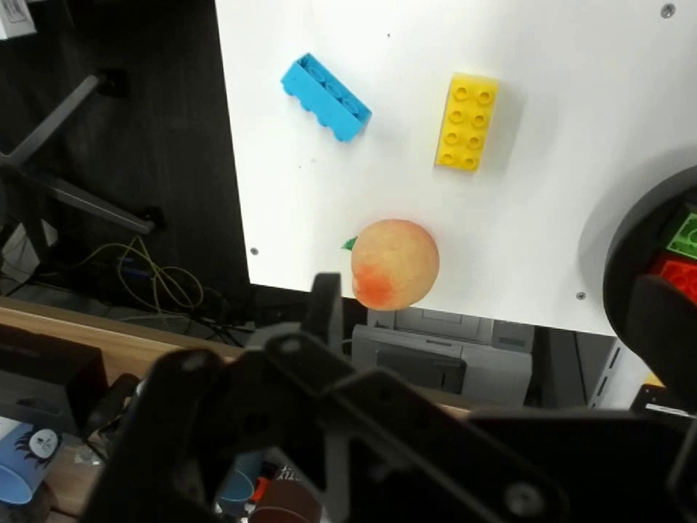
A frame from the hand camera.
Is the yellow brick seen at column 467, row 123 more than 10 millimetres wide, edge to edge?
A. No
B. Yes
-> B.
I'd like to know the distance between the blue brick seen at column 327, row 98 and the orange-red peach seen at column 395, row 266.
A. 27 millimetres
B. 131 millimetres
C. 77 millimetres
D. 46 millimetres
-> B.
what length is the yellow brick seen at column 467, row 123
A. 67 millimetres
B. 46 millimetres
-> A.
